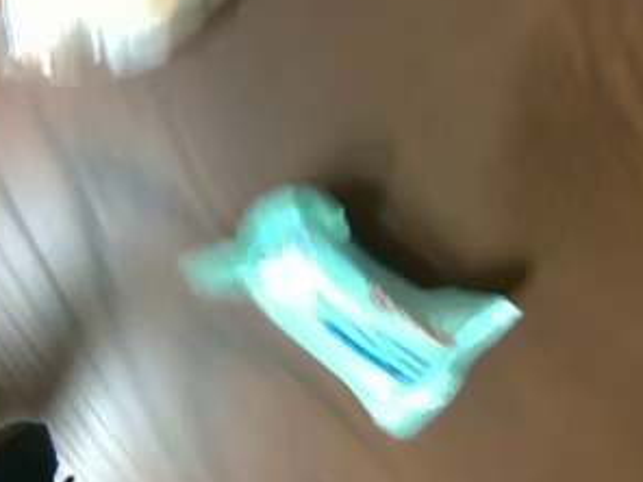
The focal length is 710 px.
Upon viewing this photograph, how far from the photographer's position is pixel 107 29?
0.993 ft

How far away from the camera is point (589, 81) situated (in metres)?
0.317

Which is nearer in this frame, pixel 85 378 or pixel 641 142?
pixel 641 142

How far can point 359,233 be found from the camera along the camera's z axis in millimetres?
331

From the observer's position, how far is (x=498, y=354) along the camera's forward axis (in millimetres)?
337

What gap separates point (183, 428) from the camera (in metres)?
0.348

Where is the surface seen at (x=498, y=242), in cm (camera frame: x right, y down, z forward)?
(8.5, 0.0, 33.0)

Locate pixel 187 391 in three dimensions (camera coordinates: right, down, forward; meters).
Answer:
(-0.062, 0.071, 0.345)

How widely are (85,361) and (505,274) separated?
0.662 feet

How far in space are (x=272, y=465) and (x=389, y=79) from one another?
0.193 metres

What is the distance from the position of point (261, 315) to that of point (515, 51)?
0.561 ft

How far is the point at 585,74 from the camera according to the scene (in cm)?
31.7

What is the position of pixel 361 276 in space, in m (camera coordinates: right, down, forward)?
(0.017, 0.014, 0.287)

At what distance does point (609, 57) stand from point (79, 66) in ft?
0.794

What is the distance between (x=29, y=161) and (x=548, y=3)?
0.247 m

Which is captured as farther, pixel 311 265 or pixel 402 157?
pixel 402 157

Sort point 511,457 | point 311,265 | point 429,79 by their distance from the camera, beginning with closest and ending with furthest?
point 311,265
point 429,79
point 511,457

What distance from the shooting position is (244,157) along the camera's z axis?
1.077 feet

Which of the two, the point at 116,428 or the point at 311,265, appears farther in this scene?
the point at 116,428

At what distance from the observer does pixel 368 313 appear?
0.288 metres

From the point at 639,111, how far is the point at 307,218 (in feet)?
0.547

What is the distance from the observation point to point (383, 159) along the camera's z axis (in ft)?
1.069

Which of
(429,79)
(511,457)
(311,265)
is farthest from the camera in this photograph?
(511,457)
